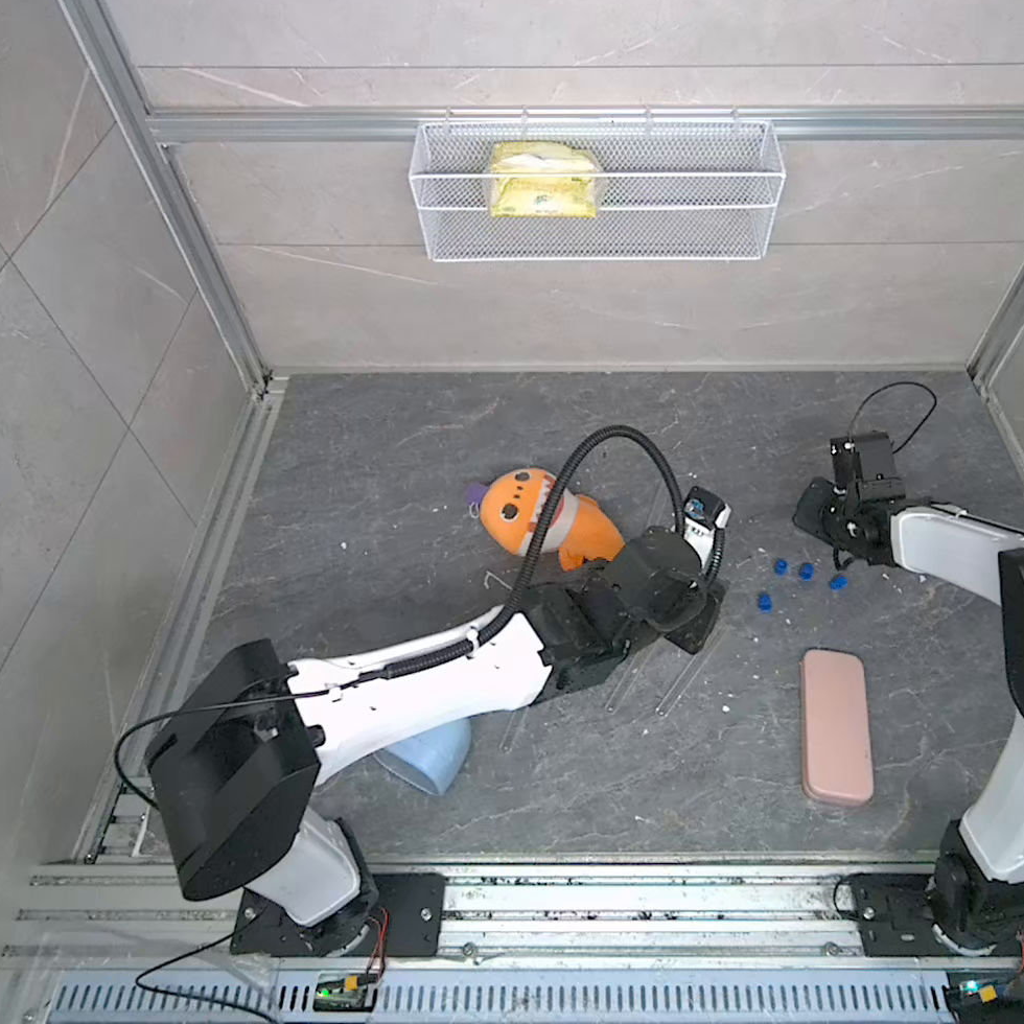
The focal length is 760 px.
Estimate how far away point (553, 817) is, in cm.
81.7
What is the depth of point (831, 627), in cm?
95.6
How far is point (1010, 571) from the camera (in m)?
0.53
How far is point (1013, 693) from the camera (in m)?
0.55
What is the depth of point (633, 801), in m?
0.83
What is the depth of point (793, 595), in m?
0.98
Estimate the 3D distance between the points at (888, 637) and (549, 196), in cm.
67.5
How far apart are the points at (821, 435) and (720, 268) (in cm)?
29.6
